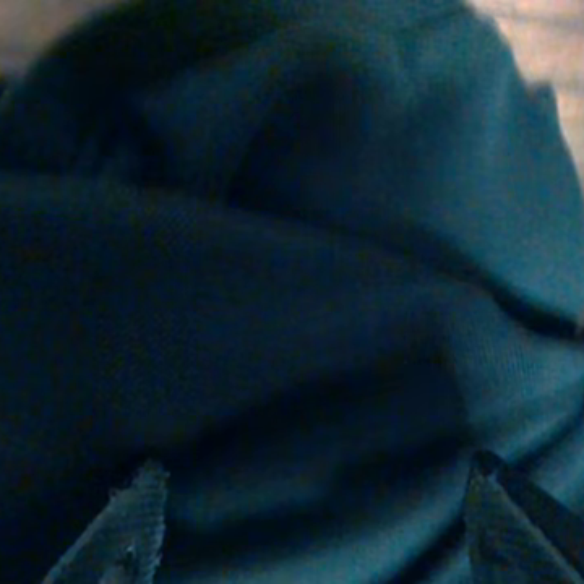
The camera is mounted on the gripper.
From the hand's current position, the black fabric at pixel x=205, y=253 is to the left.
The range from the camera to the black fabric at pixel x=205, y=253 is 10.7 cm.
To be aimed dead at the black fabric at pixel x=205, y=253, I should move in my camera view up.
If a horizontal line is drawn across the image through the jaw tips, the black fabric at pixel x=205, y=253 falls above it.
